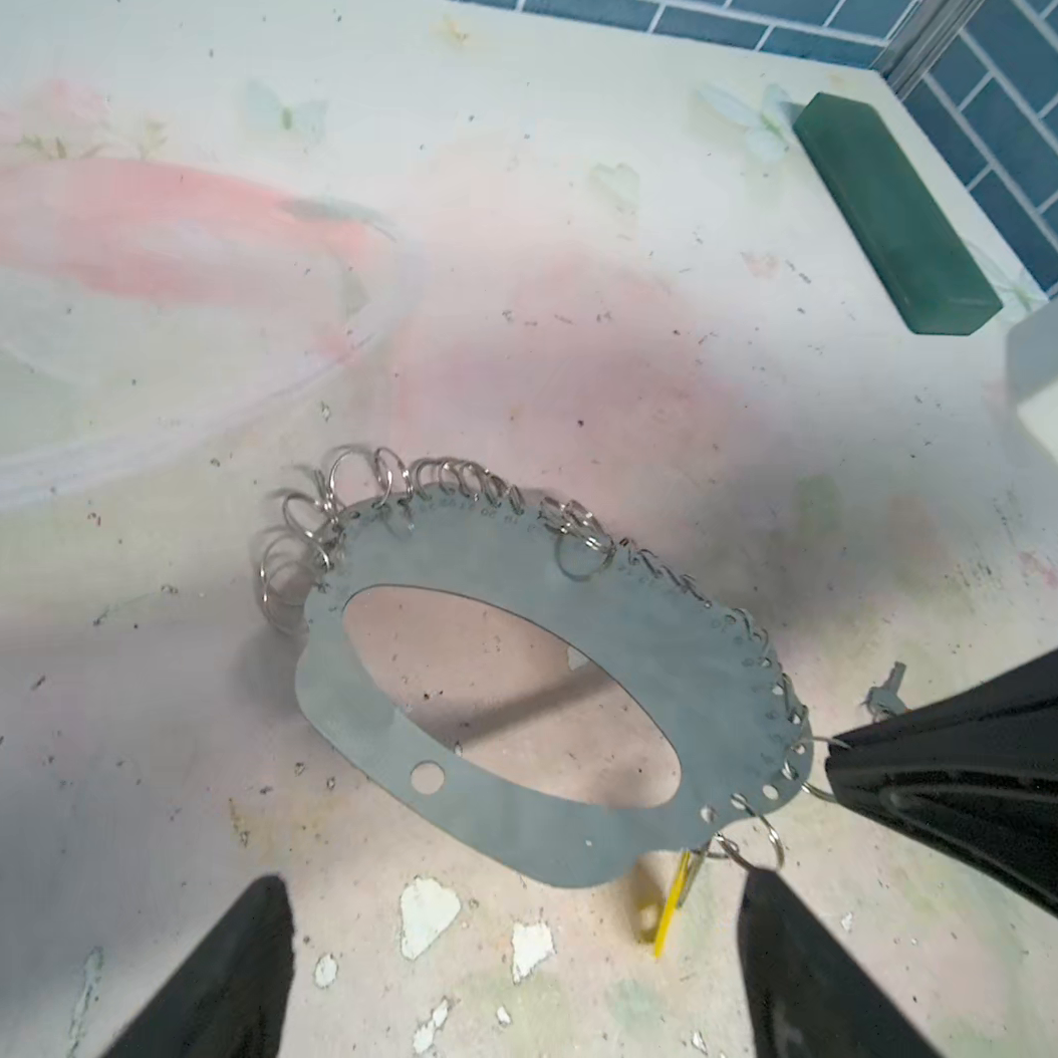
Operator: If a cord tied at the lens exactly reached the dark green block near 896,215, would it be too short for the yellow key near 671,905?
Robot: no
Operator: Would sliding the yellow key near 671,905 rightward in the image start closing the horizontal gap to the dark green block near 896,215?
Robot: yes
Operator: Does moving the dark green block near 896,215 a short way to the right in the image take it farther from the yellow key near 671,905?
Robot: yes
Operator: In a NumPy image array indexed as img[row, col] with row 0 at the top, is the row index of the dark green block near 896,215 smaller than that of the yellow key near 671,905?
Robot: yes
